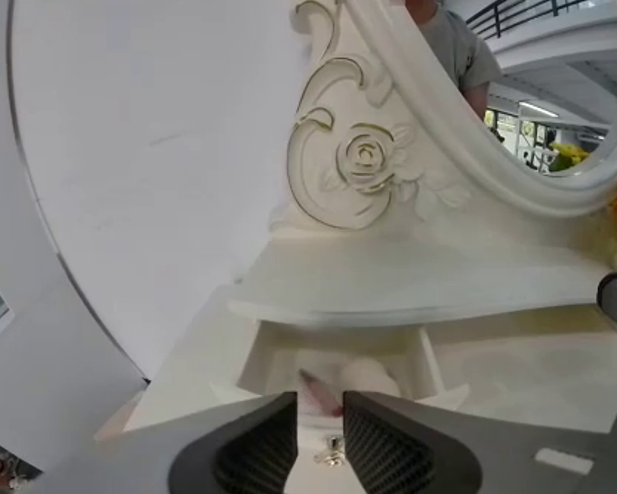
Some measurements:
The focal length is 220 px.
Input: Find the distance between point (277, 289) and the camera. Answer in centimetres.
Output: Roughly 19.1 cm from the viewpoint.
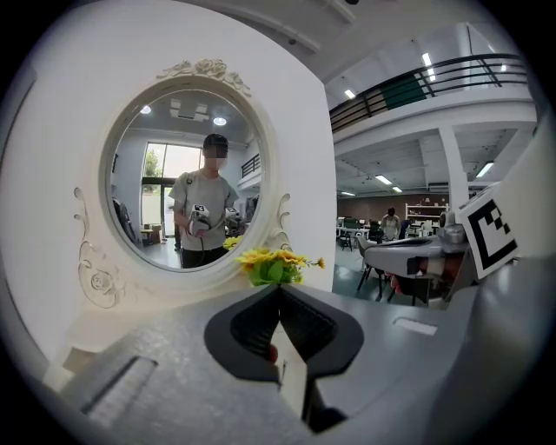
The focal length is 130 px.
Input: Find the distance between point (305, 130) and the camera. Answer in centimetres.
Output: Roughly 50.3 cm from the viewpoint.
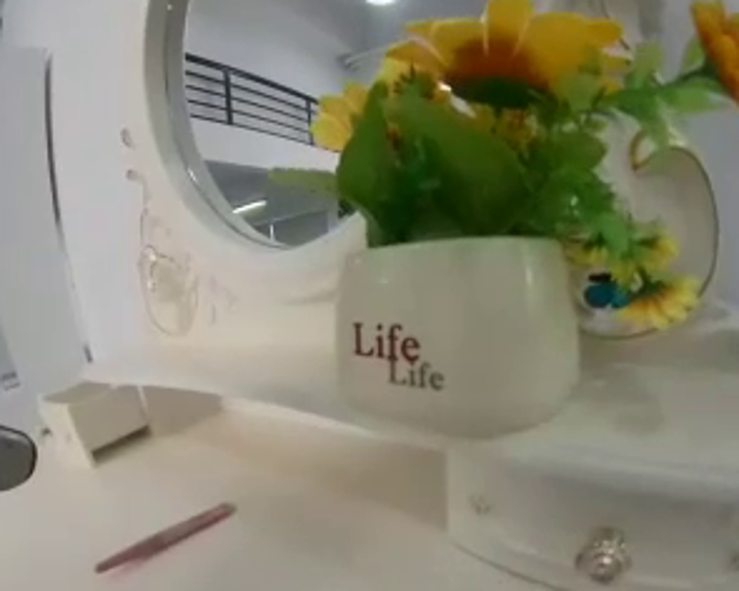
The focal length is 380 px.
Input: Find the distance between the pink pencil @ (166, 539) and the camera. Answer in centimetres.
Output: Roughly 20.6 cm from the viewpoint.
